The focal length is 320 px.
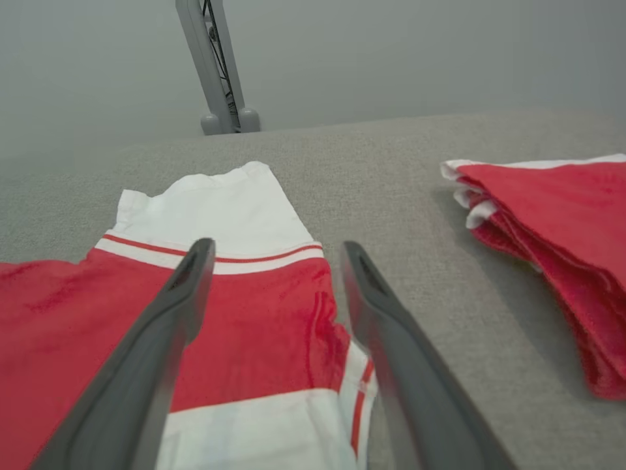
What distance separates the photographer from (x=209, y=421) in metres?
0.145

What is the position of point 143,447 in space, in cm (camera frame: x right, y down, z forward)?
(-3.1, 3.9, 5.5)

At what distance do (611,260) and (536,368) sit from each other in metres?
0.062

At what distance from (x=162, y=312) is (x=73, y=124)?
0.742 metres

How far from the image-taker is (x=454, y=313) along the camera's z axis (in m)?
0.186

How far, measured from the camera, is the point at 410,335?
0.242 feet

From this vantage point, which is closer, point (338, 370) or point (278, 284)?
point (338, 370)

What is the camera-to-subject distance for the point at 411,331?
7.5cm

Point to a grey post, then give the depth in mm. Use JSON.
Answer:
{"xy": [210, 66], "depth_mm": 552}

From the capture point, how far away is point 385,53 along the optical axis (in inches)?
21.62

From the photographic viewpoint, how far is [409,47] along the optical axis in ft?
1.781

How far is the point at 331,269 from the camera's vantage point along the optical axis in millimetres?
206

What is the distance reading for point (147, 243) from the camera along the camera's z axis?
0.219 meters

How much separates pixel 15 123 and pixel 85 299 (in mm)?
681

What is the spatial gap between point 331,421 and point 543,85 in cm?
69.8

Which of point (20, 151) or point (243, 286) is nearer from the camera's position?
point (243, 286)

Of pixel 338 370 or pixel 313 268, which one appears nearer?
pixel 338 370

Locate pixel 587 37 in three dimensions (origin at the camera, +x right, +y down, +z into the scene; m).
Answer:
(0.448, -0.322, 0.534)
